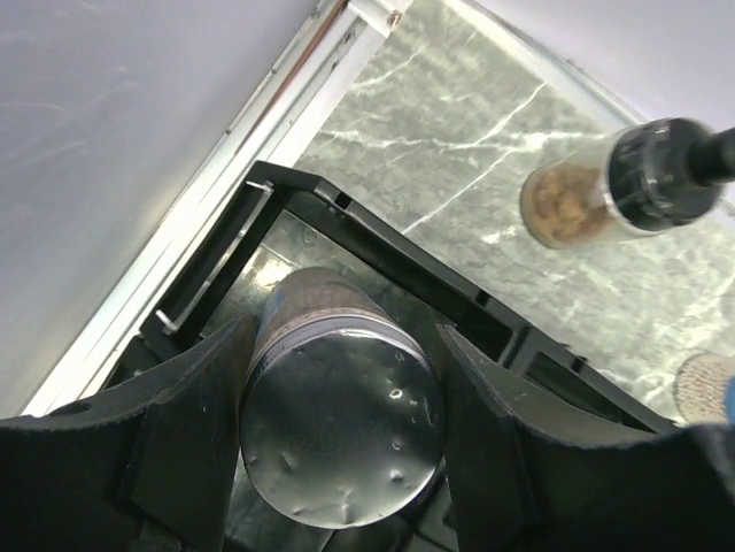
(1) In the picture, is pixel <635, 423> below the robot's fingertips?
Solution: yes
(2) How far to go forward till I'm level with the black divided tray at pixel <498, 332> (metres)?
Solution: 0.054
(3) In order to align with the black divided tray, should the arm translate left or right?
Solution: right
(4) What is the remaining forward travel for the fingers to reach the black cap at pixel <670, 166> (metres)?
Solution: 0.107
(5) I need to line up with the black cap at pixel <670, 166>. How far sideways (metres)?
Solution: right by 0.158
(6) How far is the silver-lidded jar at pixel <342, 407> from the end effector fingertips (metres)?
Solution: 0.041
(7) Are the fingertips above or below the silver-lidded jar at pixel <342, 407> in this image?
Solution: above
